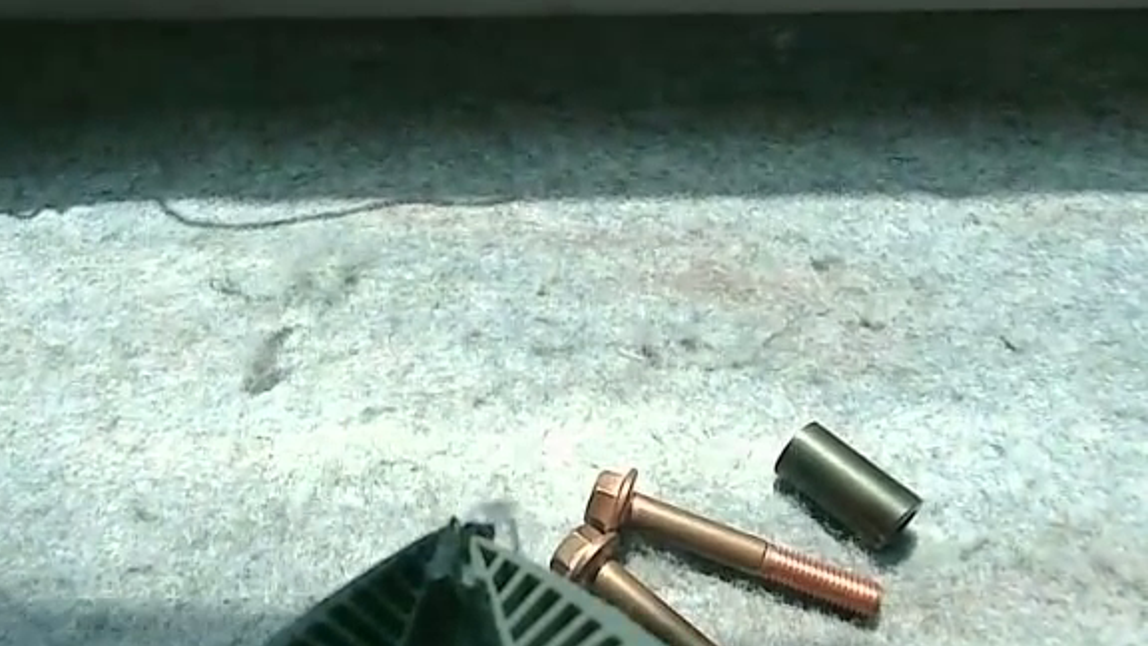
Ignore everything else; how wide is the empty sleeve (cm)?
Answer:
1.8 centimeters
